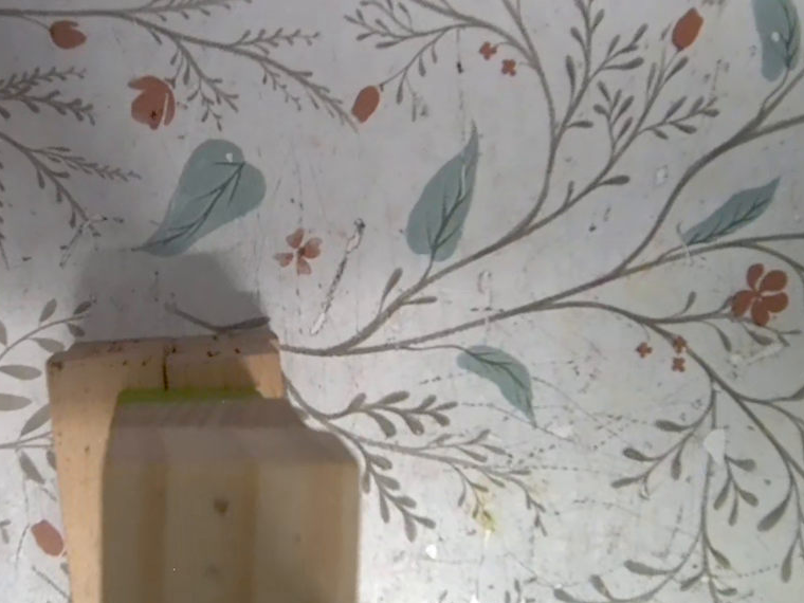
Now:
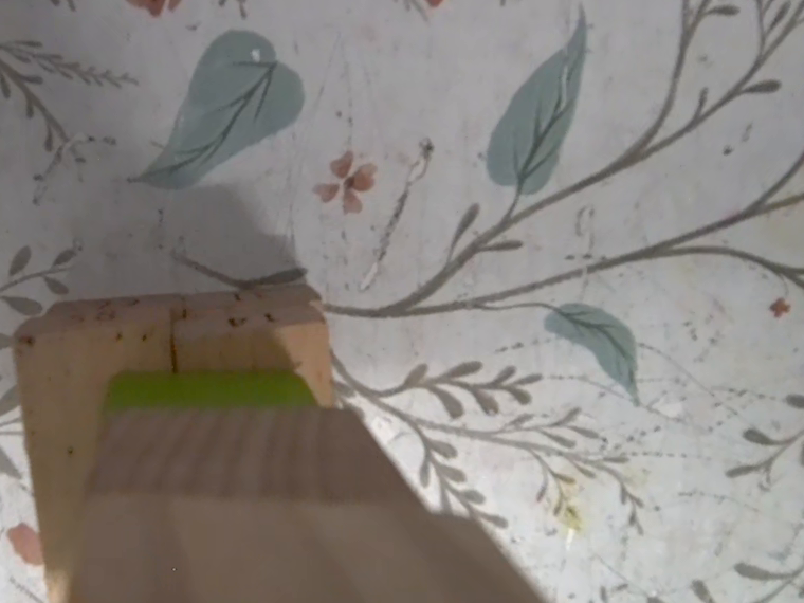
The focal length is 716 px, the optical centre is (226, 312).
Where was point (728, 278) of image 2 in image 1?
[600, 326]
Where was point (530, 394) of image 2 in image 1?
[448, 417]
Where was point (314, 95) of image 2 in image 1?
[273, 186]
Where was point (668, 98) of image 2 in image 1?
[543, 189]
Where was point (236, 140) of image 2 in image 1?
[214, 219]
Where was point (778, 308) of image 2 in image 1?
[642, 350]
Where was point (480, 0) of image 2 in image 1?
[397, 117]
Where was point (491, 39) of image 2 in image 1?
[406, 145]
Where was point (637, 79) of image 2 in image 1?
[519, 175]
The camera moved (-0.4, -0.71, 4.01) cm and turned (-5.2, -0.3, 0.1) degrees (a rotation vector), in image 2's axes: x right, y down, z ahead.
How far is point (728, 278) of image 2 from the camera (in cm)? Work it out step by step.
Same point in image 1: (600, 326)
Lens distortion: small
With the camera's turn undone = (600, 326) rotated by (5.2, 0.3, -0.1) degrees = (606, 260)
Disparity in x = 606 − 728 = -122 px
Pixels from centre = 606 − 226 = 380 px
Depth = (focal length × move right − pixels from centre × move ahead) ÷ disparity = (716 × (-0.4) − 380 × 4.01) ÷ (-122) = (-286.4 − 1523.8) ÷ (-122) = -1810.2 ÷ (-122) = 14.8 cm
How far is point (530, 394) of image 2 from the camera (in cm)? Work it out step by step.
Same point in image 1: (448, 417)
Lens distortion: small
With the camera's turn undone = (448, 417) rotated by (5.2, 0.3, -0.1) degrees = (450, 351)
Disparity in x = 450 − 530 = -80 px
Pixels from centre = 450 − 226 = 224 px
Depth = (focal length × move right − pixels from centre × move ahead) ÷ disparity = (716 × (-0.4) − 224 × 4.01) ÷ (-80) = (-286.4 − 898.24) ÷ (-80) = -1184.64 ÷ (-80) = 14.8 cm
